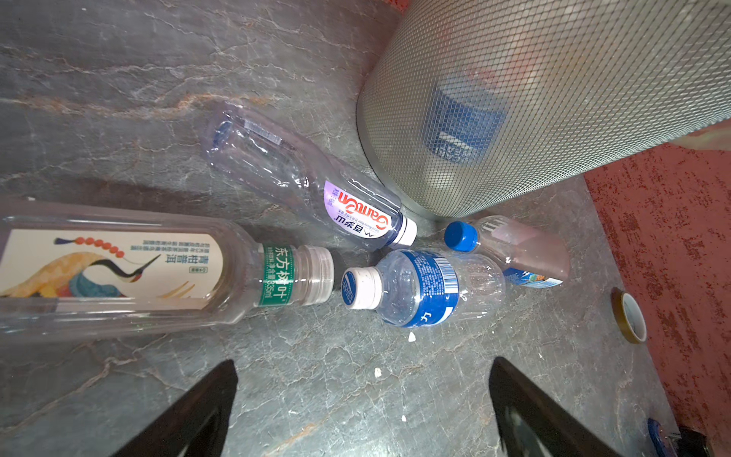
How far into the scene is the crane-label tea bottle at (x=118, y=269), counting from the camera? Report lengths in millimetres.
117 millimetres
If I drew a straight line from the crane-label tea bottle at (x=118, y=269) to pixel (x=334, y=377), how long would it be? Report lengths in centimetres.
15.9 centimetres
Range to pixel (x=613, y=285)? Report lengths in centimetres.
52.7 centimetres
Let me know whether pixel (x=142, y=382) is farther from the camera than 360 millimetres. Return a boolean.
False
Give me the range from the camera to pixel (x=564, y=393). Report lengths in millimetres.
347 millimetres
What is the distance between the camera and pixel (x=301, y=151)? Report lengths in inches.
7.6 inches
